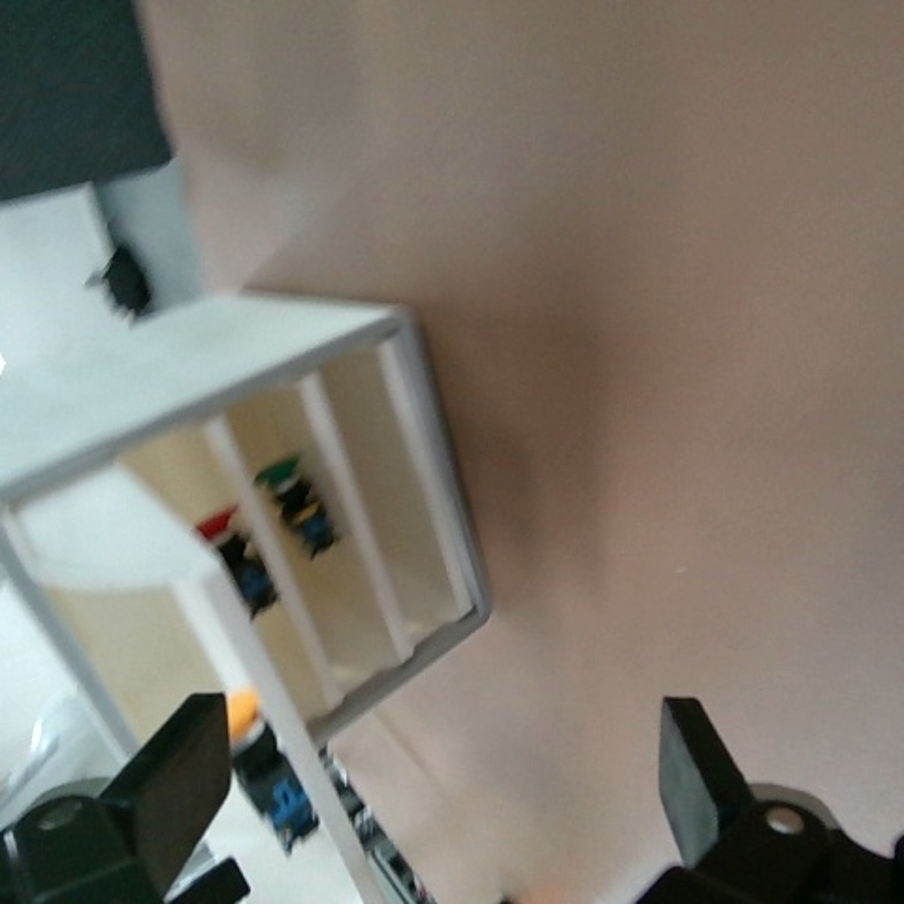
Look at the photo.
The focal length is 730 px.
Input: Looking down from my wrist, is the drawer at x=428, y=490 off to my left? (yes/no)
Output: Yes
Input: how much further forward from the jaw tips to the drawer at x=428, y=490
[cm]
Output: Roughly 40.5 centimetres.
